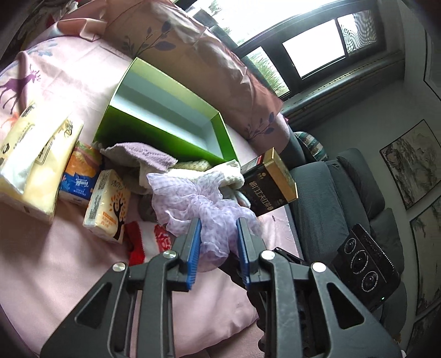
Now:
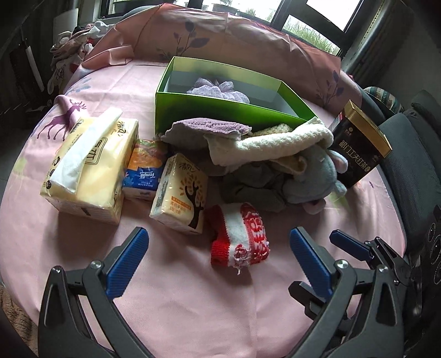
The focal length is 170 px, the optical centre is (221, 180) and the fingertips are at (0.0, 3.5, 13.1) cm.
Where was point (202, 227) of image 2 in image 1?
[122, 239]
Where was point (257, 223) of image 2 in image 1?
[167, 243]
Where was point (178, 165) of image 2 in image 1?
[111, 183]
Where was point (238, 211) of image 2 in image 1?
[152, 230]
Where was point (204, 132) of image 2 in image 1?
[140, 160]
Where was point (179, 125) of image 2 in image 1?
[120, 148]
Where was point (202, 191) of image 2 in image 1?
[125, 207]
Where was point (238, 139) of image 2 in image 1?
[164, 170]
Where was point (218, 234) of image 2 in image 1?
[135, 247]
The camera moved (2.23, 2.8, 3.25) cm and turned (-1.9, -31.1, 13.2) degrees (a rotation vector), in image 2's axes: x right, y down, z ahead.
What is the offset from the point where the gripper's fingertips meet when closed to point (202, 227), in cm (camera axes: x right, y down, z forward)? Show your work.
In image 1: (122, 239)
Lens distortion: too large to triangulate
Estimated depth ~ 16.4 cm
Right of the camera ~ -1.9 cm
Down from the camera ~ 4.8 cm
Offset = (right, down, depth) - fingertips = (-1.9, 4.8, 16.4) - (0.0, 3.5, 13.1) = (-1.9, 1.3, 3.3) cm
Would the fingertips close on that exact spot? no
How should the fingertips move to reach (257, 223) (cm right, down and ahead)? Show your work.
In image 1: (167, 243)
Lens distortion: too large to triangulate
Estimated depth ~ 15.9 cm
Right of the camera ~ 3.5 cm
Down from the camera ~ 4.2 cm
Offset = (right, down, depth) - fingertips = (3.5, 4.2, 15.9) - (0.0, 3.5, 13.1) = (3.5, 0.7, 2.8) cm
Would the fingertips close on that exact spot? no
